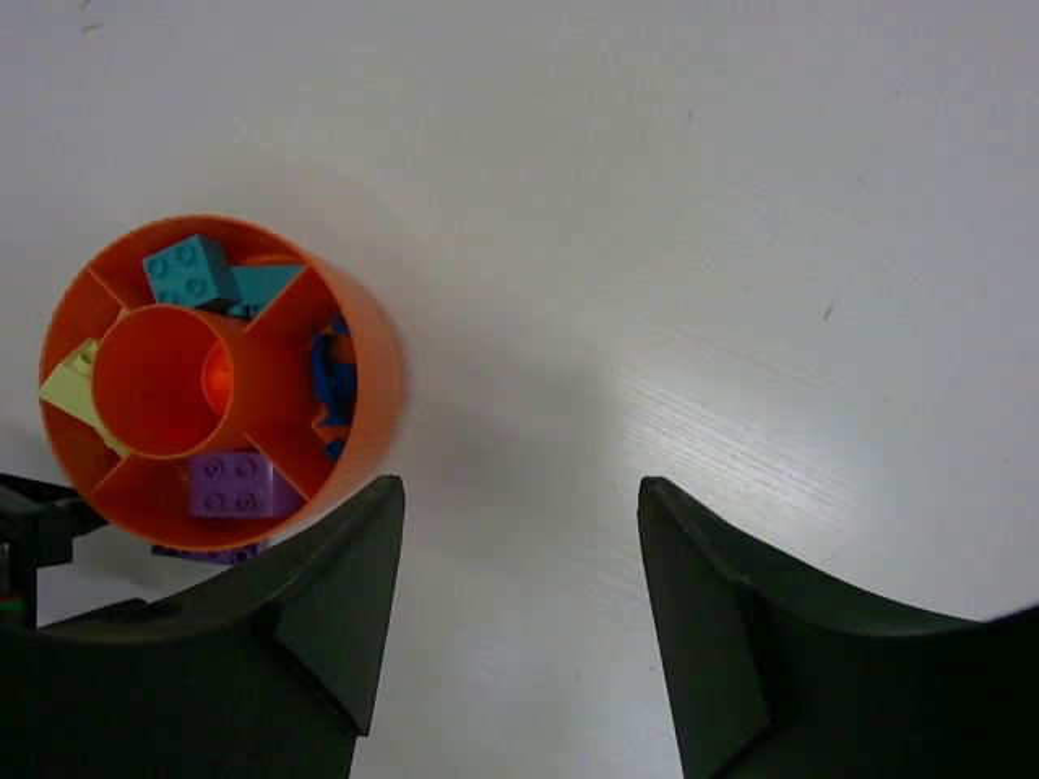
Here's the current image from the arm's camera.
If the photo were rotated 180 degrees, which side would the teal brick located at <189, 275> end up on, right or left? right
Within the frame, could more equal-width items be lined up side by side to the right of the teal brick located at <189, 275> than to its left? yes
